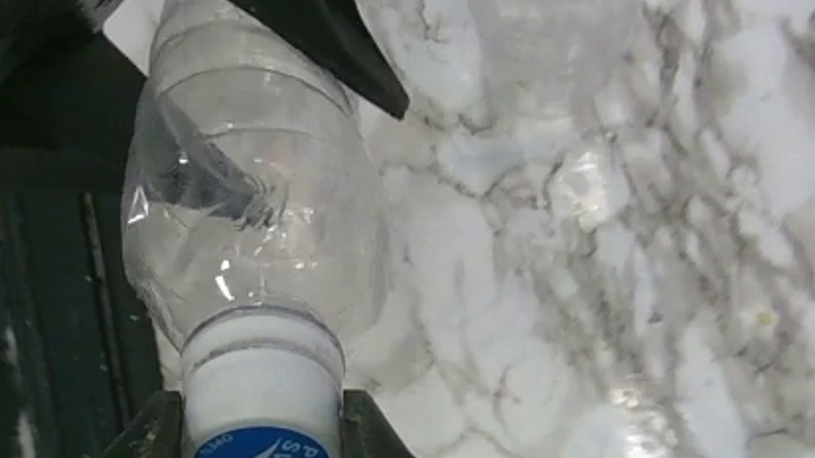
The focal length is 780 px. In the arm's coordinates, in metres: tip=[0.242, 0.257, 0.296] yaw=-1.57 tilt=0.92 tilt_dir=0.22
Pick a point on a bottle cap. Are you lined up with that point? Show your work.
Bottle cap: pixel (261, 366)
Spot straight below the gripper: (267, 408)
Offset right in the image: about 0.004 m
Offset up in the image: about 0.009 m
Image right, in the arm's axes = (cos(yaw), sin(yaw)) = (cos(-1.57), sin(-1.57)) = (0.001, -1.000)
Image up, in the arm's axes = (-sin(yaw), cos(yaw)) = (1.000, 0.001)
Move = offset right * image right + offset up * image up = 0.004 * (0.001, -1.000) + 0.009 * (1.000, 0.001) = (0.009, -0.004) m
Goal = tip + move = (0.242, 0.257) + (0.009, -0.004) = (0.251, 0.253) m
Length of the move = sqrt(0.009^2 + (-0.004)^2) = 0.010 m
Lined up (within 0.02 m)? 0.010 < 0.02, so yes
